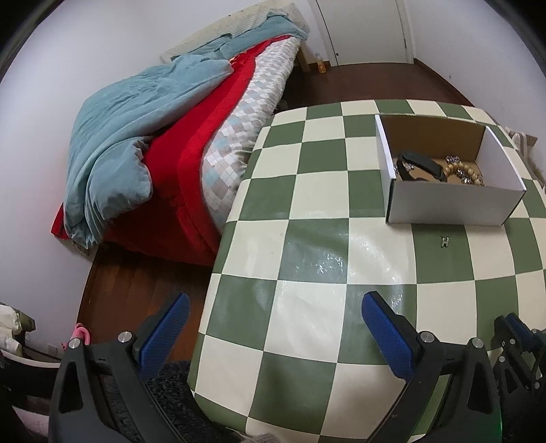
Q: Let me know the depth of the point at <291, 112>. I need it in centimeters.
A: 40.6 cm or so.
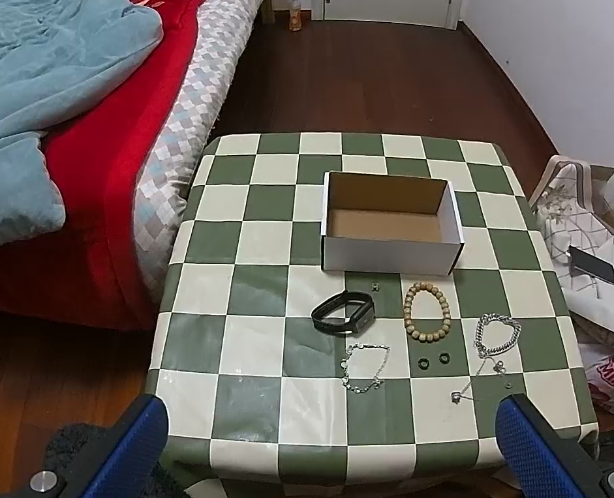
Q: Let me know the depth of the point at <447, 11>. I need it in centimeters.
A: 210.4 cm or so.
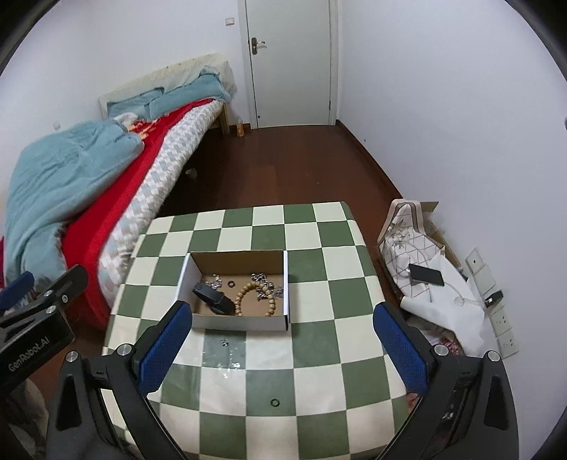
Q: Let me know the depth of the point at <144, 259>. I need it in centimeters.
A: 45.1 cm or so.
